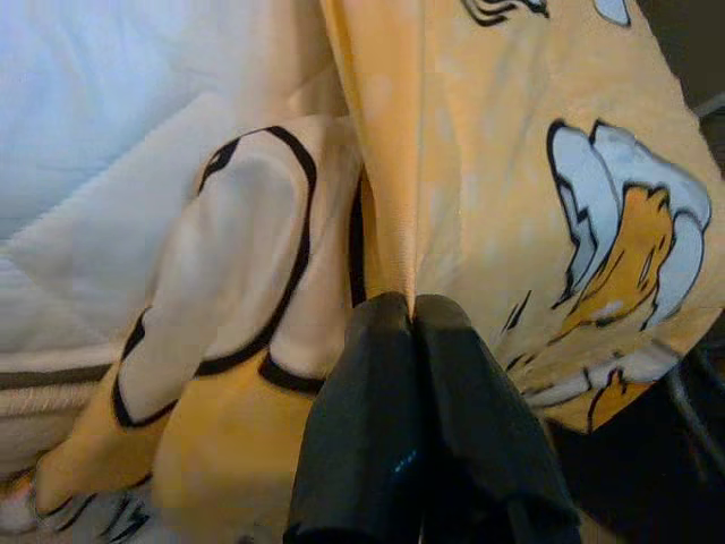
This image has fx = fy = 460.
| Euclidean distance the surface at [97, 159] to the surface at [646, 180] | 35.7 cm |
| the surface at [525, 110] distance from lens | 21.7 cm |
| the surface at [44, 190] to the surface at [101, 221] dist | 1.8 cm |
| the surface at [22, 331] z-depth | 16.1 cm |
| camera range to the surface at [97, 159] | 15.3 cm |
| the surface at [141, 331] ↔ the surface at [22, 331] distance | 3.9 cm |
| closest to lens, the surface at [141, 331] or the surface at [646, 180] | The surface at [141, 331] |
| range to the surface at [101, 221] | 15.7 cm |
